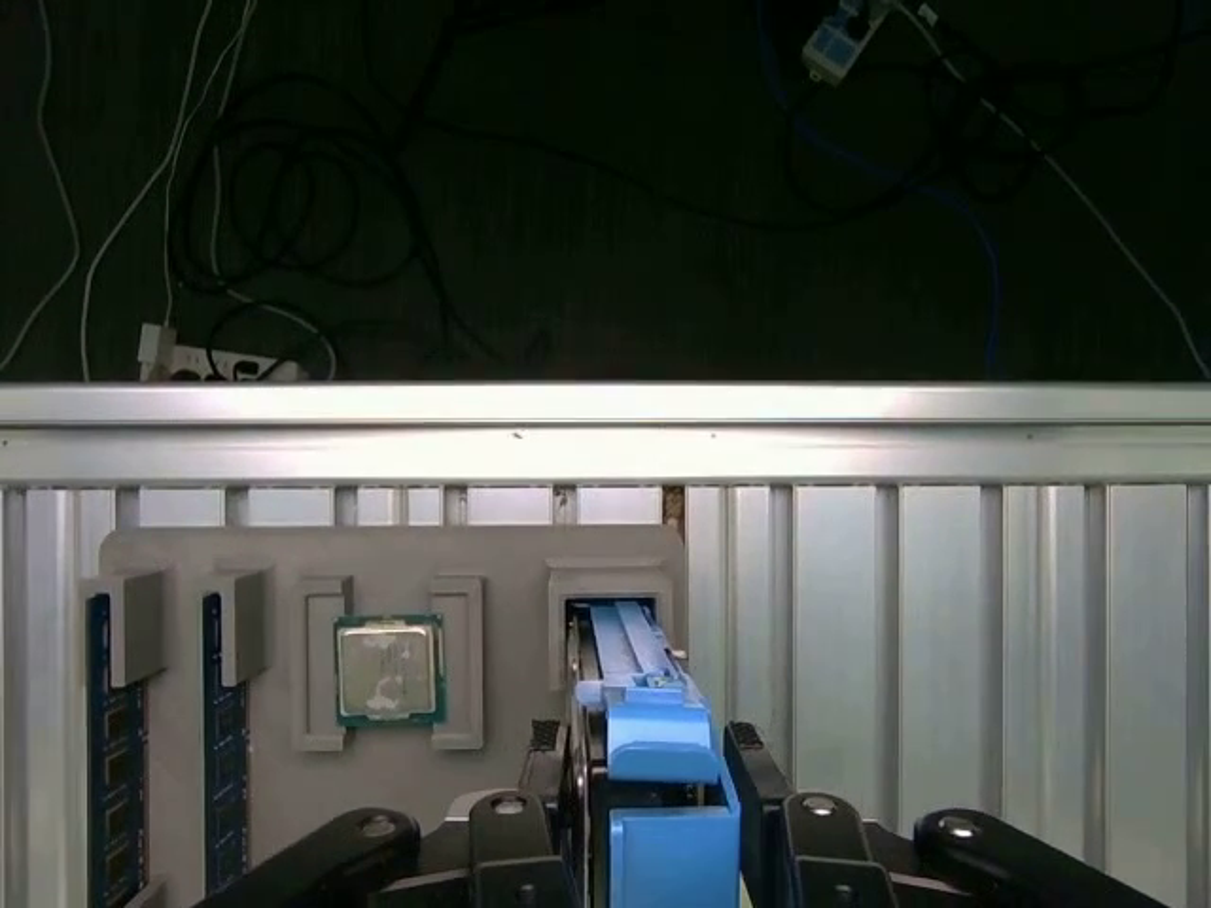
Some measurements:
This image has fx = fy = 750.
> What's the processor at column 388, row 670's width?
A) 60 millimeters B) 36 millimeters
B)
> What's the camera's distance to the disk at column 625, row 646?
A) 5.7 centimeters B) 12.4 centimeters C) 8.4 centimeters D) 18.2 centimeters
D)
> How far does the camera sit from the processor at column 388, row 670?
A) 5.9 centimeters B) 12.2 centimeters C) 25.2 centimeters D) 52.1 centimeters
C)
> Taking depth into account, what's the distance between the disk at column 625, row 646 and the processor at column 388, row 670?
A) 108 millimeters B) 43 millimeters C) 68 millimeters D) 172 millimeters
A)
